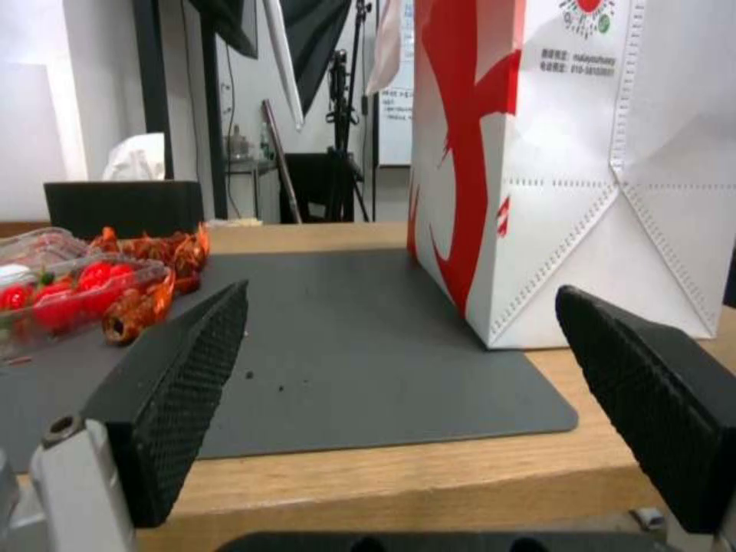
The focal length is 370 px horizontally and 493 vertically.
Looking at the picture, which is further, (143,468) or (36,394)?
(36,394)

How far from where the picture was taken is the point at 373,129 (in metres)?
2.62

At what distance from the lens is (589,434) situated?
20.2cm

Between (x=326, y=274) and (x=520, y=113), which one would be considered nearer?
(x=520, y=113)

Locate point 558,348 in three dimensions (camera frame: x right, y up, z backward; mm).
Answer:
(150, -40, -292)

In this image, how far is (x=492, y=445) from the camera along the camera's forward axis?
0.646ft

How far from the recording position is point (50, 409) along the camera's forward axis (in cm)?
22.9

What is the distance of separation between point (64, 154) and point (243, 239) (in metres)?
0.37

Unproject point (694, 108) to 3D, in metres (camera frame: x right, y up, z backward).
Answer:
(0.237, 0.094, -0.267)

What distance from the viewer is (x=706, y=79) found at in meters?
0.26

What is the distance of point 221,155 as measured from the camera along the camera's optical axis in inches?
53.22

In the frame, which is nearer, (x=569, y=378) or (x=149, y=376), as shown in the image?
(x=149, y=376)

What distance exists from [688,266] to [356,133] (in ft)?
8.33

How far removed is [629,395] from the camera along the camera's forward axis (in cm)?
8.8

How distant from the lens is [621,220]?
0.924ft

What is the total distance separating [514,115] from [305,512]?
8.82 inches

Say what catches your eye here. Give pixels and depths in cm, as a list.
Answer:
- bag [574, 168]: 26.8 cm

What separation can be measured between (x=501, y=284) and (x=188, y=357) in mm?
236
